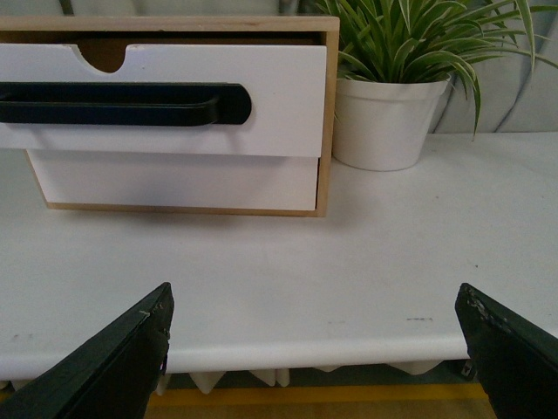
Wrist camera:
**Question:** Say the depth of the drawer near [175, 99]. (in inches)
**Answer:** about 9.7 inches

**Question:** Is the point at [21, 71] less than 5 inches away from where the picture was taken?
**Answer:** no

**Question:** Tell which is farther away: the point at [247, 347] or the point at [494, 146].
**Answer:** the point at [494, 146]

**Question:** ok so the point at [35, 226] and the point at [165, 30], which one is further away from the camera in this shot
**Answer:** the point at [35, 226]

